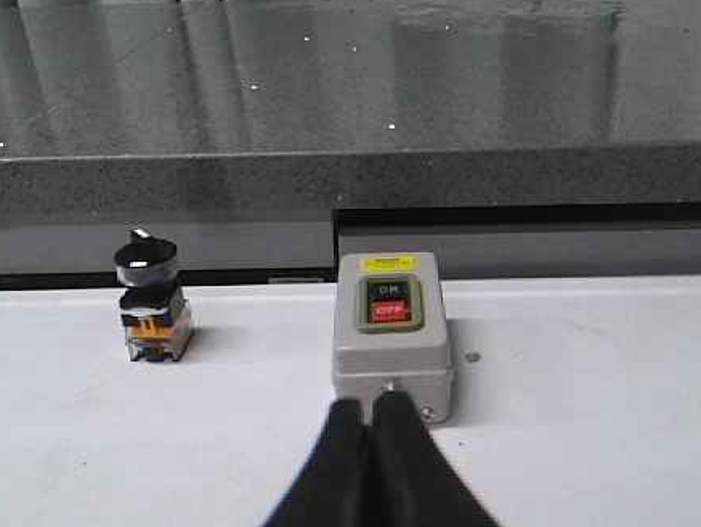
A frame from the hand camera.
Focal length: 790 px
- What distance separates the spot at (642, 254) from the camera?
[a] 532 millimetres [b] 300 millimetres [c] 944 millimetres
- a
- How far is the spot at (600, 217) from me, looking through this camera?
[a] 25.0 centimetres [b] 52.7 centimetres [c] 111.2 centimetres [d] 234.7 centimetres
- b
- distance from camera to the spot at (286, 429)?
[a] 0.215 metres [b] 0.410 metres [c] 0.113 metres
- b
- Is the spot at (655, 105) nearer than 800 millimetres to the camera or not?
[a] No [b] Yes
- b
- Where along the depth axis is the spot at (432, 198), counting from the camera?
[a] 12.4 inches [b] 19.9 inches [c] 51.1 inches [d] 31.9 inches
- b
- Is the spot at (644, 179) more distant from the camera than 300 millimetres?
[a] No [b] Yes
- b
